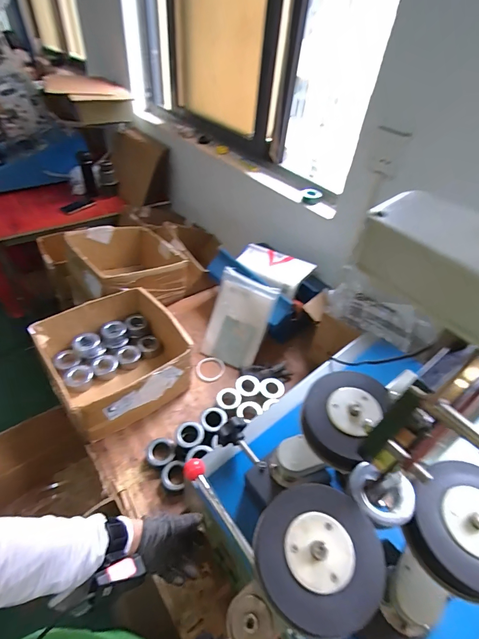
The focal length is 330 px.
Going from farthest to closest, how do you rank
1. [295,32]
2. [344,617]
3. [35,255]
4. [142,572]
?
[35,255] > [295,32] > [142,572] > [344,617]

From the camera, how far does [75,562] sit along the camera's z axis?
405 millimetres

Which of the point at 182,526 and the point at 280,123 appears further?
the point at 280,123

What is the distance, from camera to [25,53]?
1.979 metres

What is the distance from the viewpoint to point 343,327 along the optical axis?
94.8cm

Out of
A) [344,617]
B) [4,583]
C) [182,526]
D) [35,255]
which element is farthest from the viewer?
[35,255]

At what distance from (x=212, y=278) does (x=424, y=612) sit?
104.4 centimetres

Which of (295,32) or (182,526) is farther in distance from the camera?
(295,32)

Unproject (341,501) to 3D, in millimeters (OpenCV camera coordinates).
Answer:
(120, 215, 388)

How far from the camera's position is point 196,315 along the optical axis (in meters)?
1.199

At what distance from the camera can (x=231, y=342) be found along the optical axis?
1.032m

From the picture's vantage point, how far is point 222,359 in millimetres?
1044

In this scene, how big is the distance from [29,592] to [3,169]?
5.674 ft

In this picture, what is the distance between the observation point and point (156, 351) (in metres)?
1.020

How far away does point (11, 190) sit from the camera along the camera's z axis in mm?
1533

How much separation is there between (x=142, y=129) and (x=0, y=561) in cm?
169.1

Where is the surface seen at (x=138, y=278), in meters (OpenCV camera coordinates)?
(-0.317, -0.128, 1.027)

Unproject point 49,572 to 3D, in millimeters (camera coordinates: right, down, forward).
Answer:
(-222, 294, 382)

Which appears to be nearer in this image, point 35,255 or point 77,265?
point 77,265

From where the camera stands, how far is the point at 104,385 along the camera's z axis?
939mm

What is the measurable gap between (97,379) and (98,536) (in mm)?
562

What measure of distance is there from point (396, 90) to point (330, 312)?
0.599 m

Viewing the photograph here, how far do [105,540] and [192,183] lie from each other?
58.17 inches
